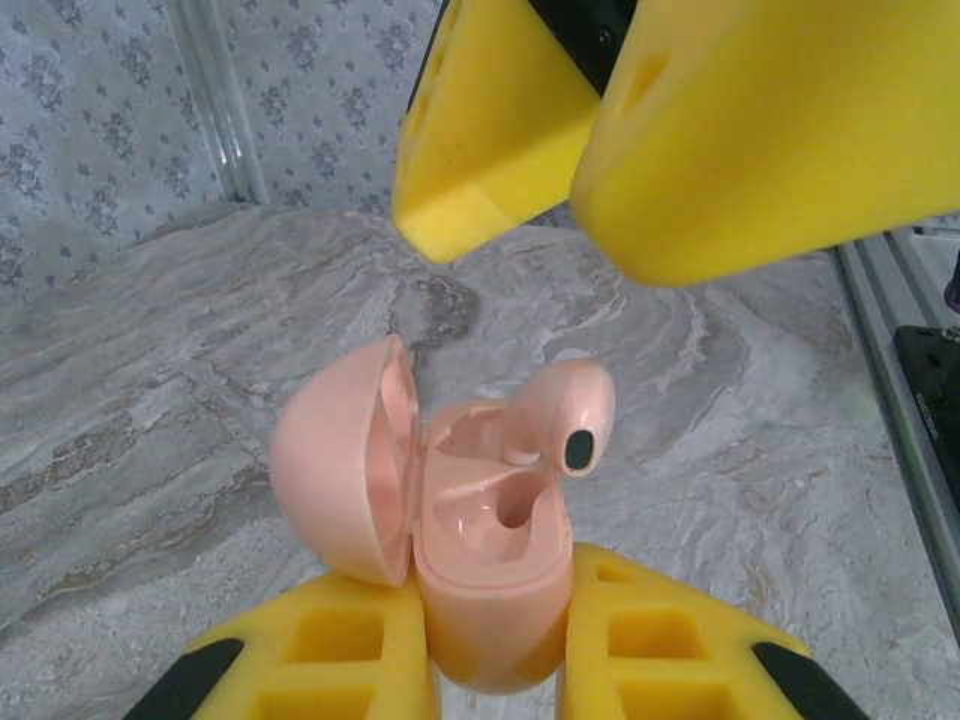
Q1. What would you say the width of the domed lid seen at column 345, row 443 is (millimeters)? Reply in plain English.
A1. In reality, the domed lid seen at column 345, row 443 is 20 mm wide.

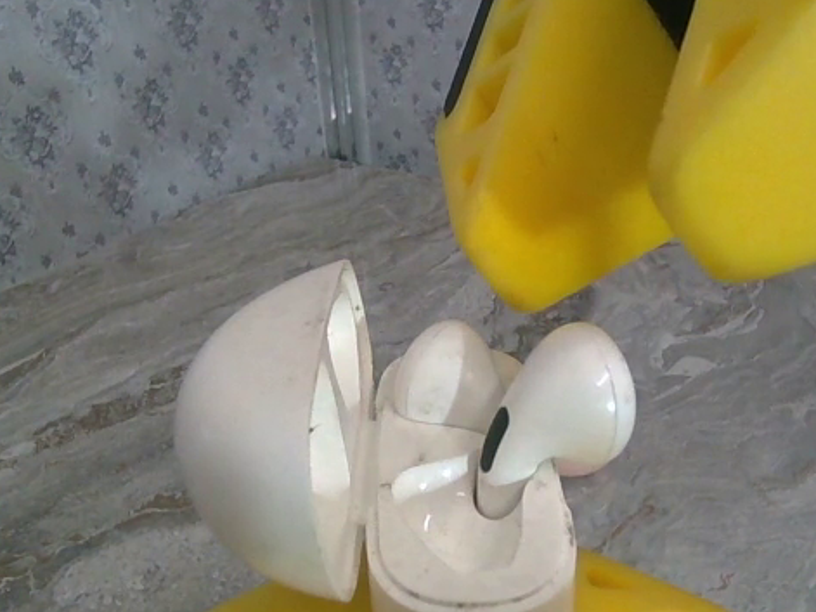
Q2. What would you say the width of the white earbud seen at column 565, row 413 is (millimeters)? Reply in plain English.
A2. In reality, the white earbud seen at column 565, row 413 is 17 mm wide.

